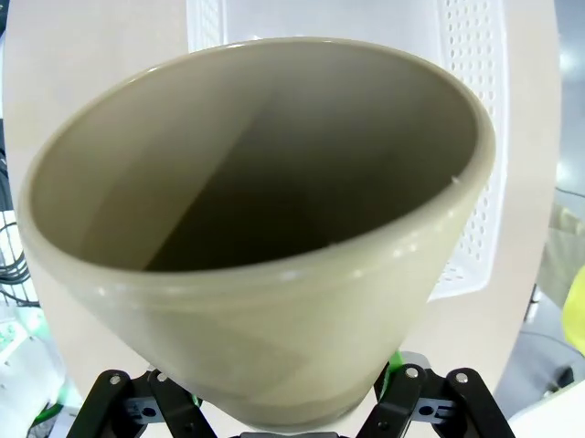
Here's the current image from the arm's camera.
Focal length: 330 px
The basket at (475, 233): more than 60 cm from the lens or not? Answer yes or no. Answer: no
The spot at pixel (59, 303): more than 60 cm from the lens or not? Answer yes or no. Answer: no
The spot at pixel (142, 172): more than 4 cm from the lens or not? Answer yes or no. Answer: yes
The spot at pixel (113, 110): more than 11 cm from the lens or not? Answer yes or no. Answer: no
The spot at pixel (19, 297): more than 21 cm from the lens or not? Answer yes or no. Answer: yes
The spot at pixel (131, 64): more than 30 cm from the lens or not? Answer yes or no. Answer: no
